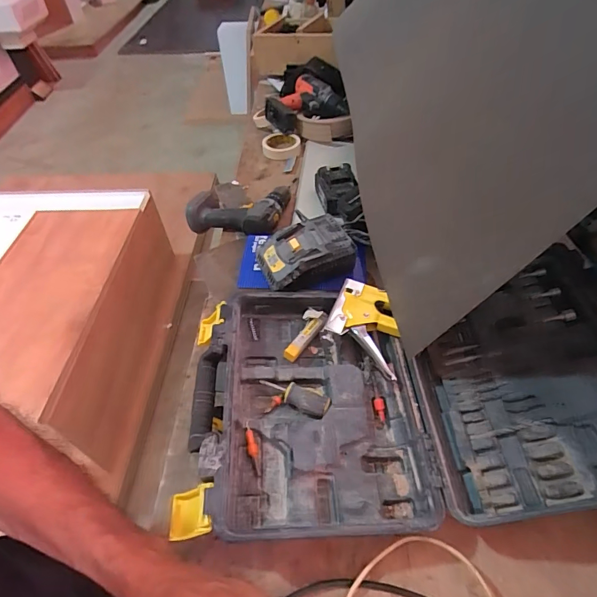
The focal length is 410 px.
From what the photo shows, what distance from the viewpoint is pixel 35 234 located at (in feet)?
4.749

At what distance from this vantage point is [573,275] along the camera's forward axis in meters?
0.548

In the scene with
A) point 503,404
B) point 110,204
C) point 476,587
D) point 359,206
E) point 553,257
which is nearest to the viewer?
point 476,587

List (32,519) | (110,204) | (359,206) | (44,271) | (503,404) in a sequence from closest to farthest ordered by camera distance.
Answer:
(32,519)
(503,404)
(359,206)
(44,271)
(110,204)

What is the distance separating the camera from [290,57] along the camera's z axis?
115.4 centimetres

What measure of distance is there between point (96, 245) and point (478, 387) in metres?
1.266

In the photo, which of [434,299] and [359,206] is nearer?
[434,299]

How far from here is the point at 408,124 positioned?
0.983 m

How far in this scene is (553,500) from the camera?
17.11 inches

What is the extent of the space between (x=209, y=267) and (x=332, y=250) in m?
0.259

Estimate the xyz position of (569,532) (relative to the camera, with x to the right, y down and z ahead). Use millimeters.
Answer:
(311, 269, 467)

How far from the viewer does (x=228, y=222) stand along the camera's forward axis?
2.735 ft

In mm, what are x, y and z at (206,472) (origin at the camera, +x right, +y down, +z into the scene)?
(-102, 192, 450)

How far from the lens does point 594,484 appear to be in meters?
0.430

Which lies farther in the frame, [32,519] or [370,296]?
[370,296]

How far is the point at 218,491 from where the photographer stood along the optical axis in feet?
1.442

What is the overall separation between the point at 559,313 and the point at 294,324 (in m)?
0.371

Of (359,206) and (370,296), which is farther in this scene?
(359,206)

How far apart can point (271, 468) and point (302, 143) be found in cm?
81.2

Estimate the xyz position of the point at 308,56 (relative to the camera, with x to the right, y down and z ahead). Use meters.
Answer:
(0.030, -0.703, 1.181)

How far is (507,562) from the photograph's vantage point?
0.458 meters

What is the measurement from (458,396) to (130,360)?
1342 millimetres

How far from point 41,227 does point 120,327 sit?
1.469 feet
